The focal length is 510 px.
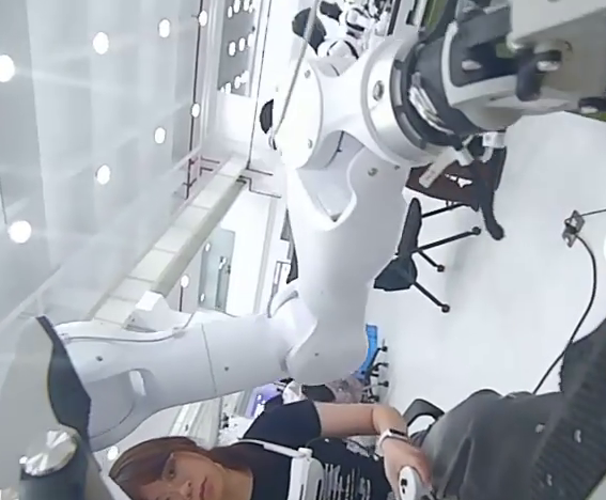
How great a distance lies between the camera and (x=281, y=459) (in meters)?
0.97

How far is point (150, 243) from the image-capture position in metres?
6.60

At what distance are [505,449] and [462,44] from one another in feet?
2.39

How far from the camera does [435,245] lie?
3.27m

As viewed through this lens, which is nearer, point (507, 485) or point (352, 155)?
point (352, 155)

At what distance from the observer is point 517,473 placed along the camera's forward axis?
29.84 inches

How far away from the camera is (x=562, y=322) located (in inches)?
71.66

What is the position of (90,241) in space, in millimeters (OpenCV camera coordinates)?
(-2469, -76, 5922)

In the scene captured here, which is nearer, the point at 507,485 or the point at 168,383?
the point at 168,383

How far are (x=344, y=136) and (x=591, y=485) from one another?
0.30 m

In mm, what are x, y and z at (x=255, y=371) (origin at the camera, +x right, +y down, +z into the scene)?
(-53, 126, 520)

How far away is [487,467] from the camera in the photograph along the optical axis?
0.79 m

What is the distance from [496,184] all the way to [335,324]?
2.69m

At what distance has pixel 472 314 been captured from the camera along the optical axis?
270.2 centimetres

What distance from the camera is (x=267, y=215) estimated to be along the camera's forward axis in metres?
6.32

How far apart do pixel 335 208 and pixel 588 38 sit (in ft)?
0.65

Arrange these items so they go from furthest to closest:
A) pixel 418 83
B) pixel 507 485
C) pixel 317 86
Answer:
pixel 507 485 → pixel 317 86 → pixel 418 83

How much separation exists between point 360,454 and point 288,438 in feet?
0.52

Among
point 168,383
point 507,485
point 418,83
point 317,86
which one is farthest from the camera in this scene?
point 507,485

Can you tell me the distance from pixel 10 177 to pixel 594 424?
227.51 inches

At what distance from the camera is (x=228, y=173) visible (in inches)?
261.94

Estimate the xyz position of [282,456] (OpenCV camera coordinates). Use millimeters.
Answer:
(-49, 407, 975)
